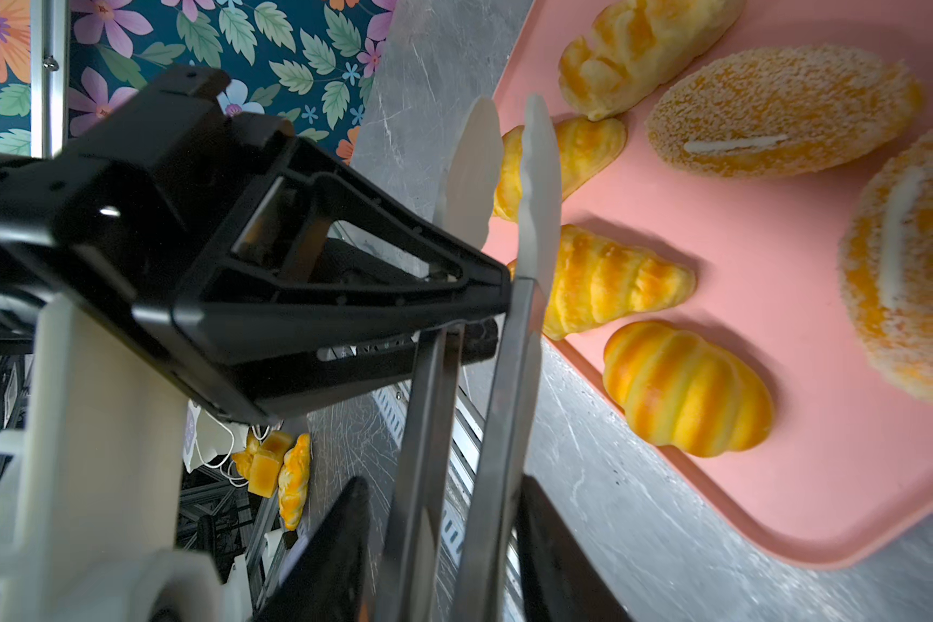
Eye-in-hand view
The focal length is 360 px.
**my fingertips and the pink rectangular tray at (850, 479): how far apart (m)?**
0.230 m.

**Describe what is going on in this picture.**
A black robotic gripper is holding a pair of metal tongs with pale tips over a scratched grey surface. Beside it is a pink tray with several golden bread-like items on it. More bread-like items and some cables can be seen in the background.

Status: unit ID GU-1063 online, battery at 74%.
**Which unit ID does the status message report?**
The unit ID reported is GU-1063.

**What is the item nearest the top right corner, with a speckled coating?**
An oval bread roll

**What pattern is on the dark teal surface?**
It has a pattern of colourful flowers and green leaves.

